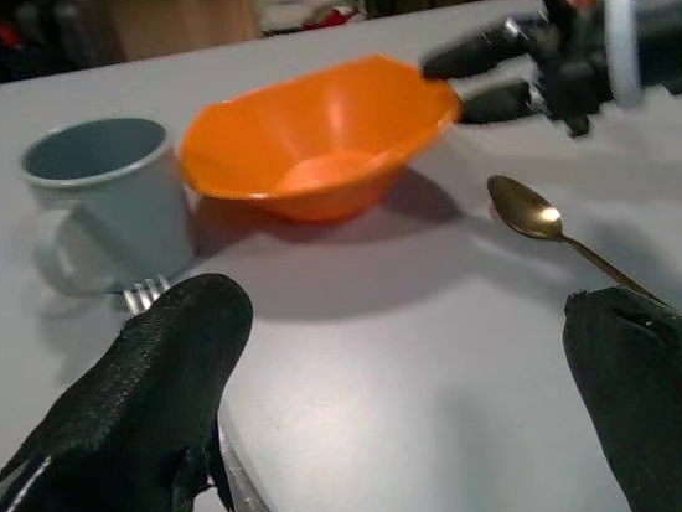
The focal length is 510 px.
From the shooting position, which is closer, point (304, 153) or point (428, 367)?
point (428, 367)

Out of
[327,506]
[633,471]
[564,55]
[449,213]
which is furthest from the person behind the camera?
[449,213]

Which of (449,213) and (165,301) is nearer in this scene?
(165,301)

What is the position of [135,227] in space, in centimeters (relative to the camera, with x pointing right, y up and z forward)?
(-11.1, 1.5, 27.8)

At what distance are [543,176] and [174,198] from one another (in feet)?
0.847

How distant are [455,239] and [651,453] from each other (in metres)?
0.253

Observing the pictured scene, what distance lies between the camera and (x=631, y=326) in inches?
3.02

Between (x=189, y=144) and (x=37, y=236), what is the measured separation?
11.7 cm

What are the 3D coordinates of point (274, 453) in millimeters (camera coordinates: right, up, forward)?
(-28, -85, 217)

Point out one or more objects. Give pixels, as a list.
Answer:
- fork [149, 294]

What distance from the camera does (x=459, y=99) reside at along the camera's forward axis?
1.021 ft

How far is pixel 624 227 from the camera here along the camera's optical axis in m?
0.319

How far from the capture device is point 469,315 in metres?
0.272

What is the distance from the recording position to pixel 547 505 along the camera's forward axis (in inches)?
7.55

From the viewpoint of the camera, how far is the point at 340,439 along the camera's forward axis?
22.1cm

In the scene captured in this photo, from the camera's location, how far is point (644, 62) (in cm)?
23.0

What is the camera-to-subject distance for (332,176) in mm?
377

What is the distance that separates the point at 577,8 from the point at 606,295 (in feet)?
0.736
